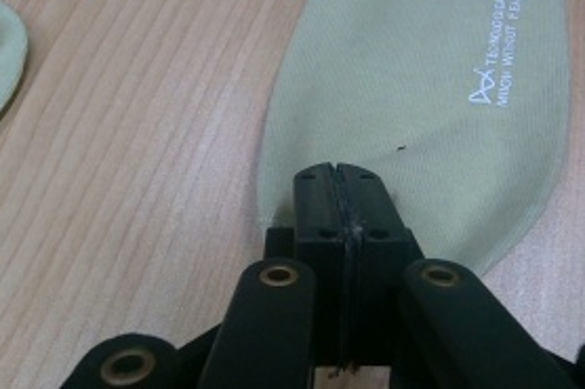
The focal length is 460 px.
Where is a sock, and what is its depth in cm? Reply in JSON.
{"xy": [421, 91], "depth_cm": 11.6}
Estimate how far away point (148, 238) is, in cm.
11.7
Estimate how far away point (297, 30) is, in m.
0.144
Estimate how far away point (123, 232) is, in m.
0.119
